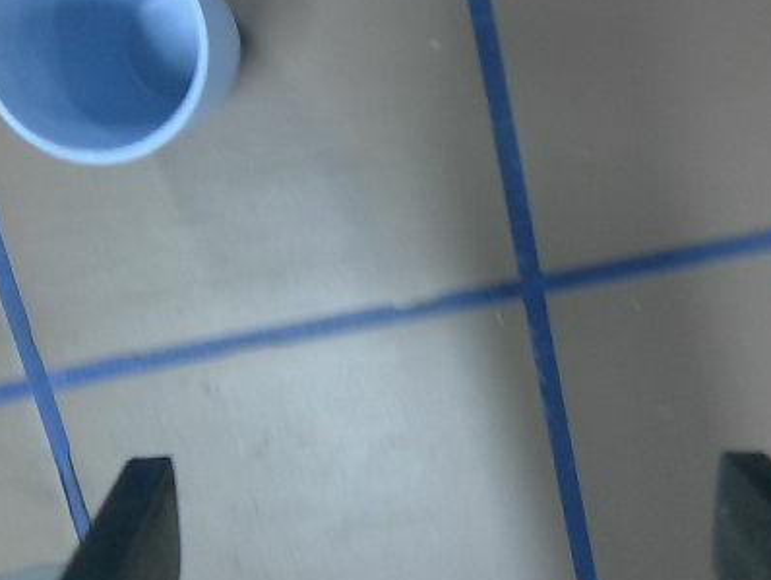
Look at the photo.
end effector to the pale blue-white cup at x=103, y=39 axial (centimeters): 23.6
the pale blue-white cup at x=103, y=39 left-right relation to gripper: left
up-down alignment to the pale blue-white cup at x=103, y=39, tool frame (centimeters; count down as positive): -7.8
